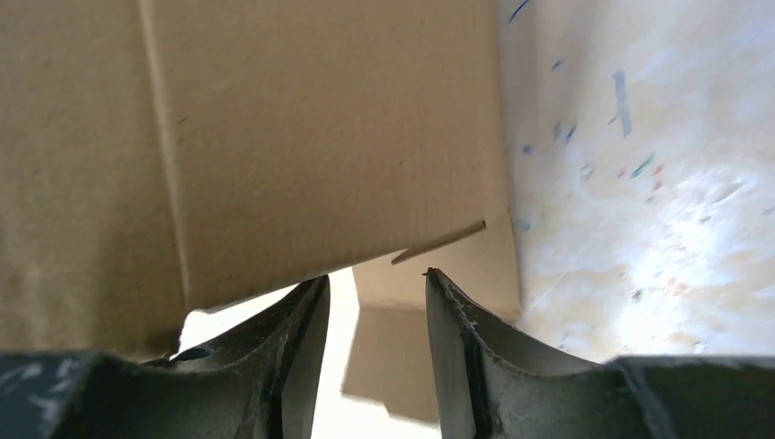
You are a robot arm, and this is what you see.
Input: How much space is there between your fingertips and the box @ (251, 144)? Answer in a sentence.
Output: The distance from the fingertips to the box @ (251, 144) is 7.3cm.
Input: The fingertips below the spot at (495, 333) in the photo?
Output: No.
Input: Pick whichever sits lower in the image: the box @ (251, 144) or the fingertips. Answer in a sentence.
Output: In the image, the fingertips appear lower than the box @ (251, 144).
